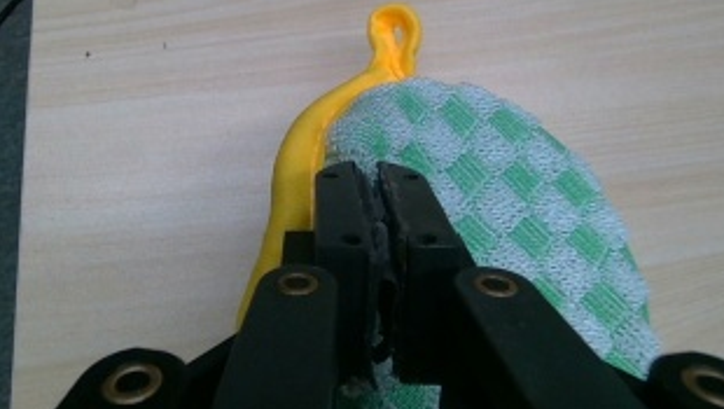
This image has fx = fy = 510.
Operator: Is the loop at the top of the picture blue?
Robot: No, the loop at the top of the picture is yellow.
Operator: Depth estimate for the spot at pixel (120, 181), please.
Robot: Approx. 6.1 in
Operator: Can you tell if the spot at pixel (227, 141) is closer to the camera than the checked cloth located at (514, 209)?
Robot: No
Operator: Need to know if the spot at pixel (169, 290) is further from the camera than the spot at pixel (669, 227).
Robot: No
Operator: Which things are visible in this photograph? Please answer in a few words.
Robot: A checked pad with yellow edging, a black gripper and a pale wood-grain surface.
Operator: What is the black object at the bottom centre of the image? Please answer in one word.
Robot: Gripper
